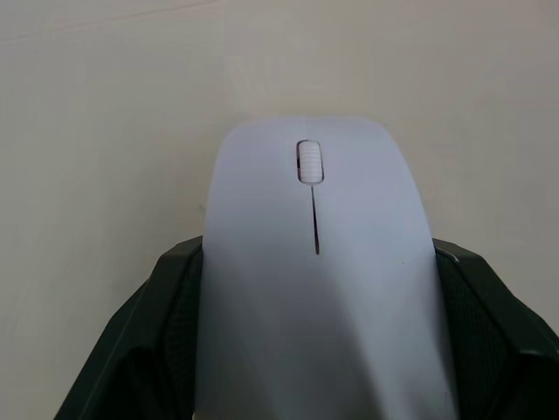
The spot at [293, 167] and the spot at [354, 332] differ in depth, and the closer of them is the spot at [354, 332].
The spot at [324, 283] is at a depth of 0.073 m.
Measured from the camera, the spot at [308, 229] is 0.079 m away.
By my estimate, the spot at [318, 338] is 0.069 m from the camera.
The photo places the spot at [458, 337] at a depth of 0.070 m.
